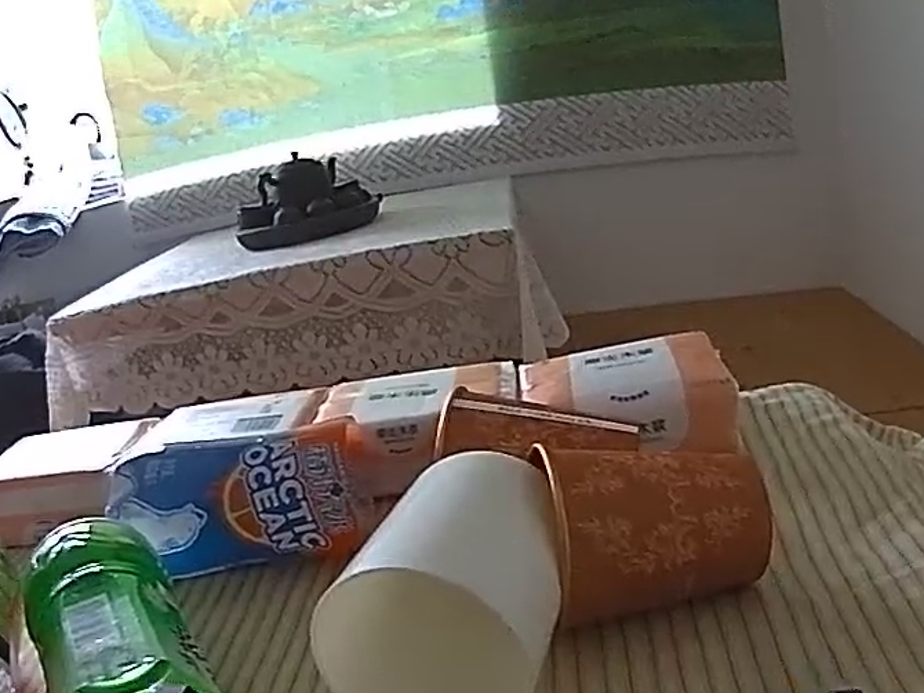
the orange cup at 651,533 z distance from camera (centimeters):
29.9
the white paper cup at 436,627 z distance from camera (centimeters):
25.2
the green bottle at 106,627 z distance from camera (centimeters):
26.5
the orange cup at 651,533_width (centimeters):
5.7
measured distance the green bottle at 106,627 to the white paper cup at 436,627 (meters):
0.117
